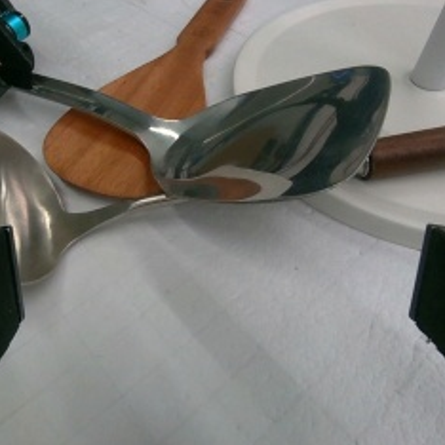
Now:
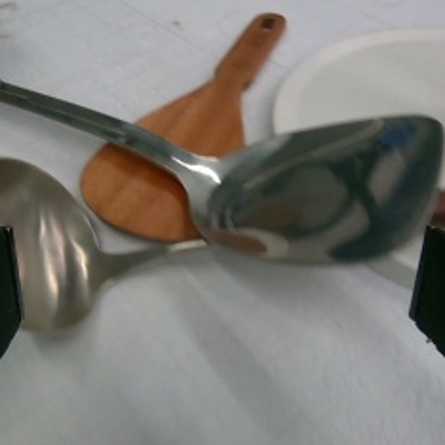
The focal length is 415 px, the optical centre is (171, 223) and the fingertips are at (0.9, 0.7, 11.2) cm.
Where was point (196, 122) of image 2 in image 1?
[158, 88]
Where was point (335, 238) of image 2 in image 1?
[287, 180]
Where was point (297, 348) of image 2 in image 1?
[257, 292]
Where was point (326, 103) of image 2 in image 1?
[284, 65]
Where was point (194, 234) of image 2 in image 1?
[156, 191]
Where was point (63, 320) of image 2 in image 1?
[27, 277]
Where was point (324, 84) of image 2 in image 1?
[283, 48]
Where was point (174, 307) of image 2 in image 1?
[137, 260]
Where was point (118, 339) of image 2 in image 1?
[84, 293]
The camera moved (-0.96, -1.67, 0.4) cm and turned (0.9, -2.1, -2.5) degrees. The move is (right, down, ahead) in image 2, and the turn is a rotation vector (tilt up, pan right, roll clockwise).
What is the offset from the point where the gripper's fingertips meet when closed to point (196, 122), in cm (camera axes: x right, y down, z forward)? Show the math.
Same point in image 1: (158, 88)
Lens distortion: small
Corrected for the turn = (158, 88) rotated by (-0.9, 2.1, 2.5) degrees = (179, 95)
Parallax in y = 95 - 122 = -27 px
Pixels from centre = 95 - 223 = -128 px
Depth = (focal length * move down - pixels from centre * move ahead) / parallax = (415 * (-1.67) - (-128) * 0.4) / (-27) = (-693.05 - (-51.2)) / (-27) = -641.85 / (-27) = 23.8 cm
Right of the camera = (x - centre x) * depth / focal length = (196 - 171) * 23.8 / 415 = 1.4 cm
Down from the camera = (y - centre y) * depth / focal length = (122 - 223) * 23.8 / 415 = -5.8 cm
From the fingertips = (right, down, depth) - fingertips = (1.4, -5.8, 23.8) - (0.9, 0.7, 11.2) = (0.5, -6.5, 12.6) cm
Would the fingertips close on that exact spot? no
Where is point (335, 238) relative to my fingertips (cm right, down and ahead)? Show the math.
Same point in image 1: (287, 180)
Lens distortion: small
Corrected for the turn = (287, 180) rotated by (-0.9, 2.1, 2.5) degrees = (305, 192)
Parallax in y = 192 - 238 = -46 px
Pixels from centre = 192 - 223 = -31 px
Depth = (focal length * move down - pixels from centre * move ahead) / parallax = (415 * (-1.67) - (-31) * 0.4) / (-46) = (-693.05 - (-12.4)) / (-46) = -680.65 / (-46) = 14.8 cm
Right of the camera = (x - centre x) * depth / focal length = (335 - 171) * 14.8 / 415 = 5.8 cm
Down from the camera = (y - centre y) * depth / focal length = (238 - 223) * 14.8 / 415 = 0.5 cm
From the fingertips = (right, down, depth) - fingertips = (5.8, 0.5, 14.8) - (0.9, 0.7, 11.2) = (4.9, -0.2, 3.6) cm
Would the fingertips close on that exact spot? no
